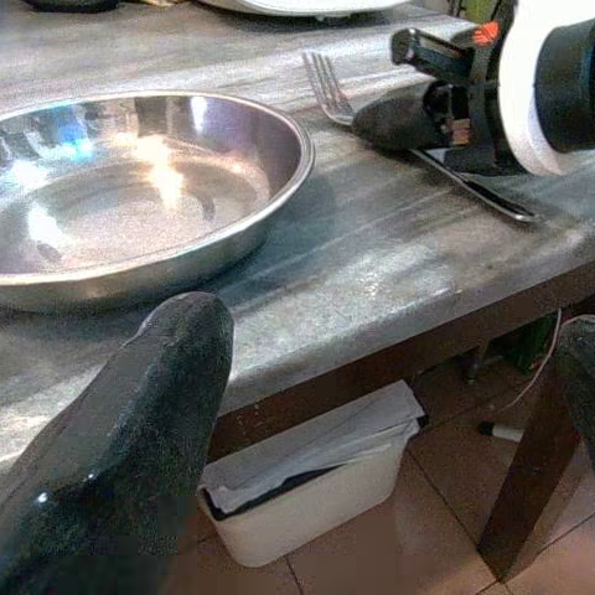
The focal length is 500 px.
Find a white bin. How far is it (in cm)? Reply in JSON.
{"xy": [320, 490], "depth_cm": 71.9}
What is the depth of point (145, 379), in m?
0.067
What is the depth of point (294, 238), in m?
0.213
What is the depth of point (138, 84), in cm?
36.2
